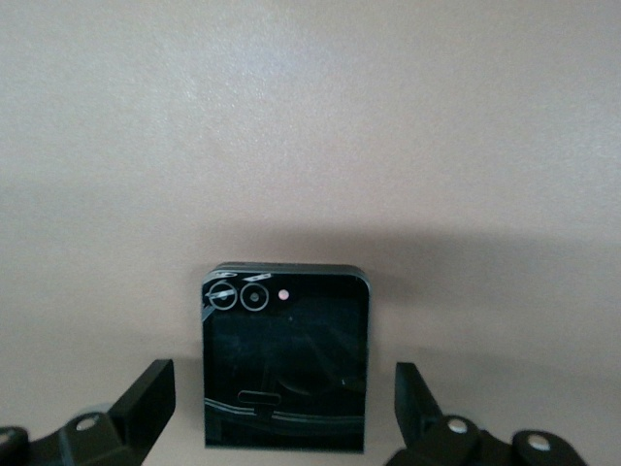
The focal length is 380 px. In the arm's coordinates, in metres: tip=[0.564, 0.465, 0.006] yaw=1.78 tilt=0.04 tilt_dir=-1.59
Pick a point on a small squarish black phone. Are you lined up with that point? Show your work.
Small squarish black phone: pixel (286, 360)
Where the gripper would land: (288, 371)
Gap right in the picture ≈ -0.001 m
Gap up in the picture ≈ 0.006 m
Picture right, in the arm's axes = (cos(yaw), sin(yaw)) = (cos(1.78), sin(1.78)) = (-0.208, 0.978)
Picture up, in the arm's axes = (-sin(yaw), cos(yaw)) = (-0.978, -0.208)
Move = gap right × picture right + gap up × picture up = -0.001 × (-0.208, 0.978) + 0.006 × (-0.978, -0.208) = (-0.006, -0.002) m
Target = tip + move = (0.564, 0.465) + (-0.006, -0.002) = (0.558, 0.463) m
Length of the move = √((-0.006)² + (-0.002)²) = 0.006 m
Lined up (within 0.02 m)? 0.006 < 0.02, so yes
